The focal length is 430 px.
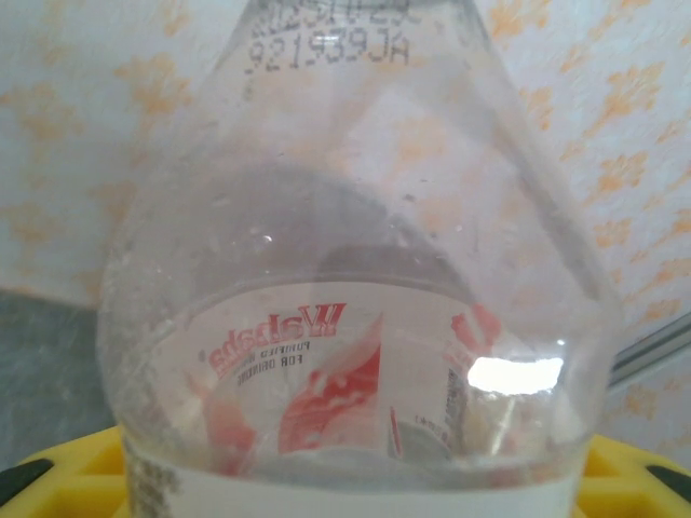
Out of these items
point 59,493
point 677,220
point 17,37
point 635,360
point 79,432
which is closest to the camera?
point 59,493

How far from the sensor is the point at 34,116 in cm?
33.3

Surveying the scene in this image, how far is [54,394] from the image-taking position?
0.41 m

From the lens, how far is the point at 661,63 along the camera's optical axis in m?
0.35

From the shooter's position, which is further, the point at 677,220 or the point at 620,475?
the point at 677,220

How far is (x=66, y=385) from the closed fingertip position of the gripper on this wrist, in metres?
0.43

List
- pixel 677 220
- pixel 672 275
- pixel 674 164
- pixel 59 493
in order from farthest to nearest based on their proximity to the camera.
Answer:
pixel 672 275 → pixel 677 220 → pixel 674 164 → pixel 59 493

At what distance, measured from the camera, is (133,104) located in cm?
33.5

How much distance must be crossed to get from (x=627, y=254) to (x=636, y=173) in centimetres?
13.4

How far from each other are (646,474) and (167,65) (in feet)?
1.17

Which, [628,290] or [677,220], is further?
[628,290]

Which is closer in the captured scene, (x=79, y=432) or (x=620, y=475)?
(x=620, y=475)

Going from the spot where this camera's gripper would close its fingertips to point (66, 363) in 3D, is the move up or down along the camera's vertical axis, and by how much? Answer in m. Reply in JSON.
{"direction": "down", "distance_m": 0.071}

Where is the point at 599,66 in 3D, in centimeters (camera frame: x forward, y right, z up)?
(34.9, 21.6, 16.1)

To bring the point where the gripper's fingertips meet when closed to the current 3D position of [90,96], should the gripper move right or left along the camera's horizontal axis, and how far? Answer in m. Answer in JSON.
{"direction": "left", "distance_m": 0.196}

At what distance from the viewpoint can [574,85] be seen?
35.9 centimetres

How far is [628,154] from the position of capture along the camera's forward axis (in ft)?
1.36

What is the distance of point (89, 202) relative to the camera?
0.40m

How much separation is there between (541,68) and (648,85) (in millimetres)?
104

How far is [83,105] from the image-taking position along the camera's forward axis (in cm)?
33.2

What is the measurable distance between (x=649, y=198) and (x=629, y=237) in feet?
0.20

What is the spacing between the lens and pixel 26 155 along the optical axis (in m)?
0.36

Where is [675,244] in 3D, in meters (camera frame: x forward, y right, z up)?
(0.518, 0.413, 0.019)

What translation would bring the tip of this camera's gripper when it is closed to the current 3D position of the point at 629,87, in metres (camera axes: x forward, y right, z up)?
(0.272, 0.250, 0.184)

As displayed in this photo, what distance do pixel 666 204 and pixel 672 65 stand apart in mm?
175

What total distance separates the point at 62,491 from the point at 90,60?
1.122 feet

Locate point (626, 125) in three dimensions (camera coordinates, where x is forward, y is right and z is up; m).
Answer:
(0.391, 0.267, 0.125)
